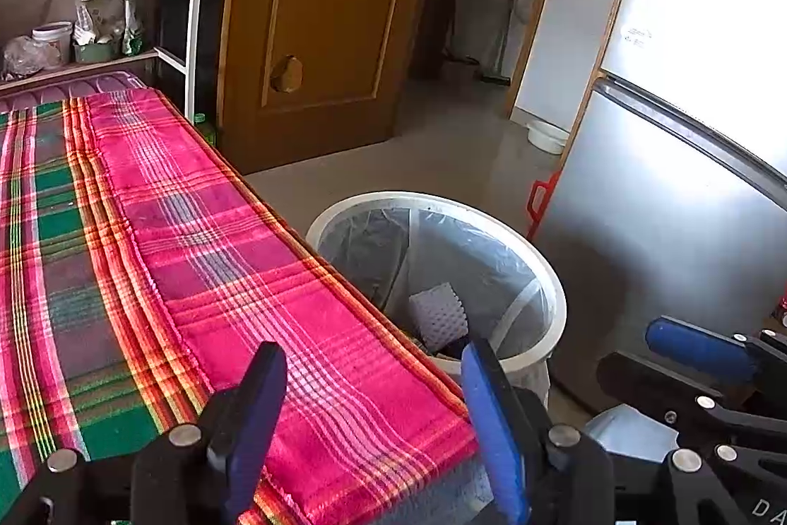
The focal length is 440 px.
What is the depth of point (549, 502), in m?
0.061
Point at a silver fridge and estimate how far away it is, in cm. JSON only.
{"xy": [725, 124], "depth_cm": 48.3}
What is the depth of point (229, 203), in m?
0.317
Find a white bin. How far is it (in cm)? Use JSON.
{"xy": [395, 245], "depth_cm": 48.2}
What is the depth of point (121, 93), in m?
0.466
